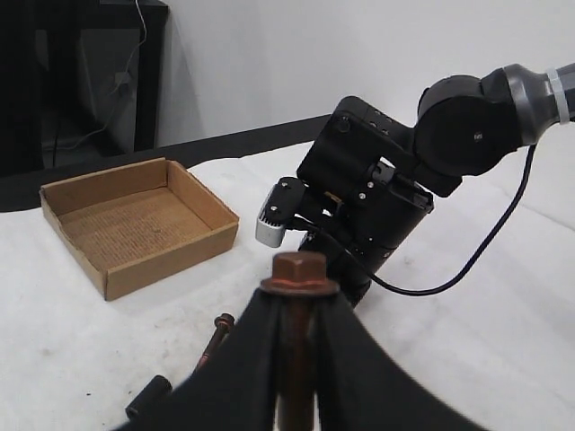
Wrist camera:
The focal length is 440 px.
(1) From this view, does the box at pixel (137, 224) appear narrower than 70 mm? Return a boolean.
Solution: false
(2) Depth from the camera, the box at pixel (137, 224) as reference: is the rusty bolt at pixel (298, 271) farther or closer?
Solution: closer
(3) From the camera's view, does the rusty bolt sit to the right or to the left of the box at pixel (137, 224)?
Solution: right
